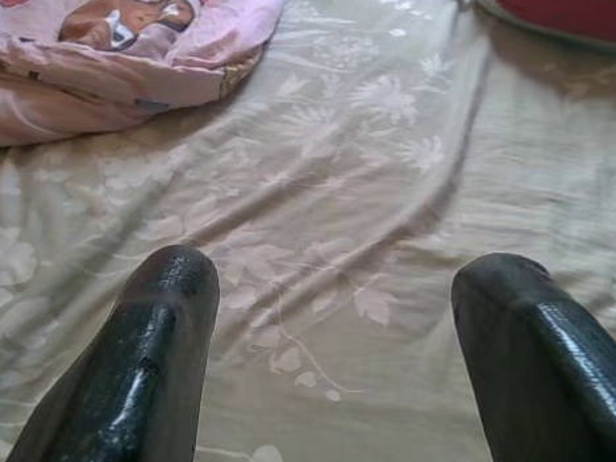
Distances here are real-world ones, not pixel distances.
Query: Measure how far the point at (273, 234) and the point at (614, 275) are from each other. Tell me briefly.
Result: 0.31 m
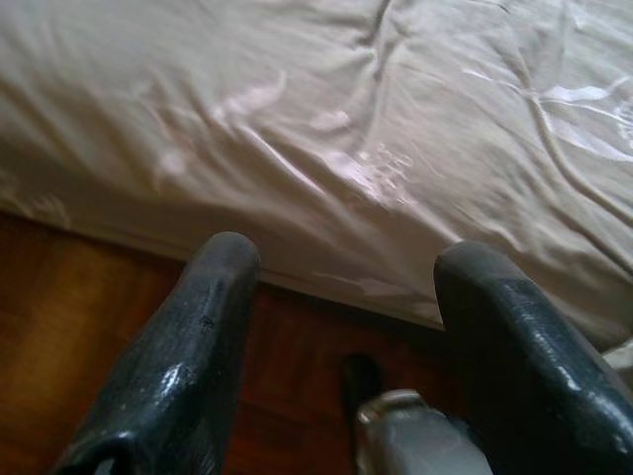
Query: Measure how far the point at (22, 195) and the point at (75, 72) are from each other. Tell me briefly.
Result: 0.22 m
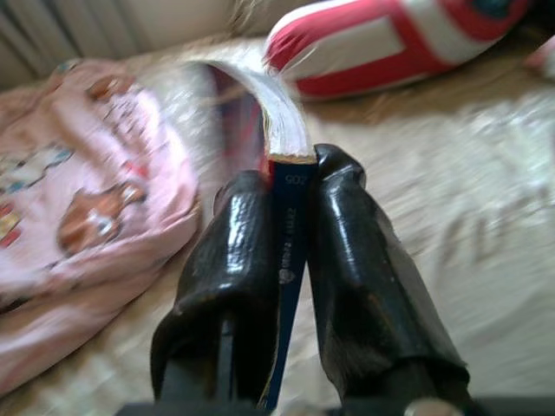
Query: Measure how far the point at (75, 311) and the point at (68, 381) are from each other. Tell me briefly.
Result: 0.08 m
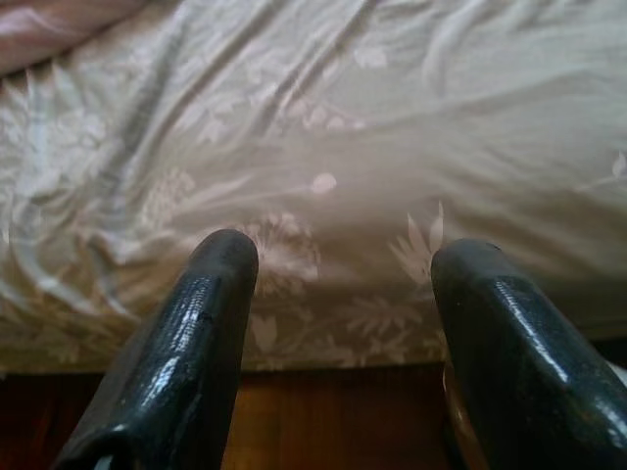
Query: Measure how far the point at (342, 31) and the point at (527, 233) are from each other. Tell me briefly.
Result: 0.28 m
